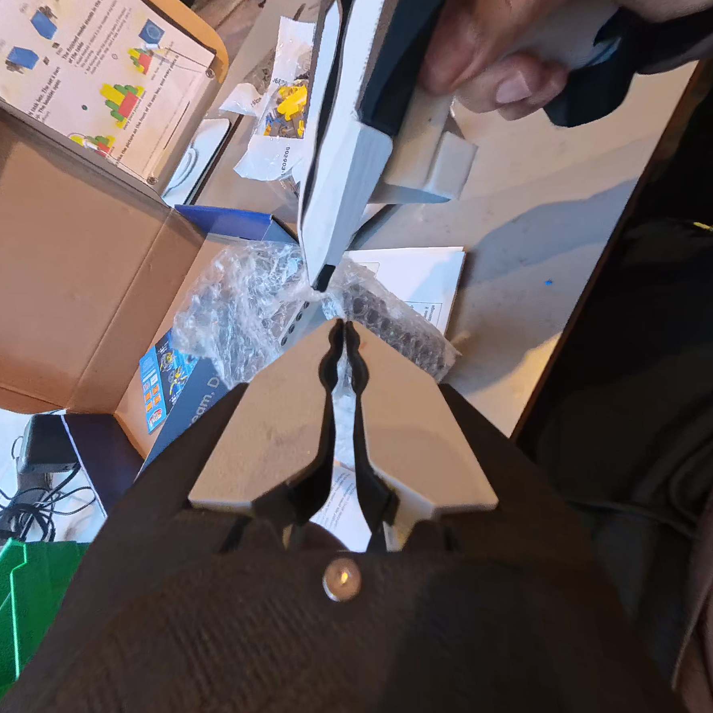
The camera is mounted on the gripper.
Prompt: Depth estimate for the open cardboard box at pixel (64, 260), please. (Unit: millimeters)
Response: Roughly 399 mm

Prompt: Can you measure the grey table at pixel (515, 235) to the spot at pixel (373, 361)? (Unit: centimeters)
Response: Roughly 20.1 cm

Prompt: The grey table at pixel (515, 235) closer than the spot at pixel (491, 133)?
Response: Yes

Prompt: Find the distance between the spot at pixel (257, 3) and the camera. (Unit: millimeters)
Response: Roughly 2588 mm

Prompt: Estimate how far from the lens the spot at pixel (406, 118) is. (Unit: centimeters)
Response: Roughly 10.6 cm

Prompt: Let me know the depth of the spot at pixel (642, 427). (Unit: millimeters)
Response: Roughly 238 mm

